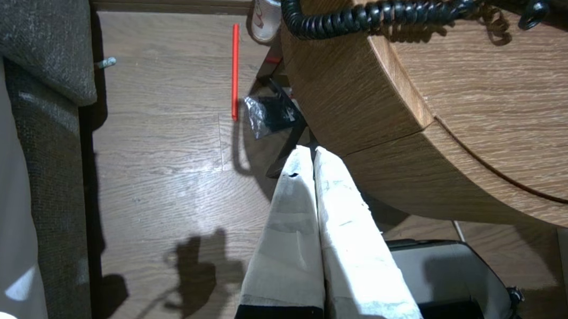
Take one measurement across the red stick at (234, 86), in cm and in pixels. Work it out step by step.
Physical size ≈ 24.1 cm
Opposite edges: (234, 121), (235, 24)
Apparent size = √((235 − 234)² + (121 − 24)²) = 97 px
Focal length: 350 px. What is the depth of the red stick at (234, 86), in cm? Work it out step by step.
Depth = focal length × physical size / apparent size = 350 × 24.1 / 97 = 87.0 cm
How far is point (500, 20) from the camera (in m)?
0.249
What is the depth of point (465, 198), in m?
0.252
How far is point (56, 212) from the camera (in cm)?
49.0
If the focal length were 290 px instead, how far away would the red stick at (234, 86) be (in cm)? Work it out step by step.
Depth = focal length × physical size / apparent size = 290 × 24.1 / 97 = 72.1 cm
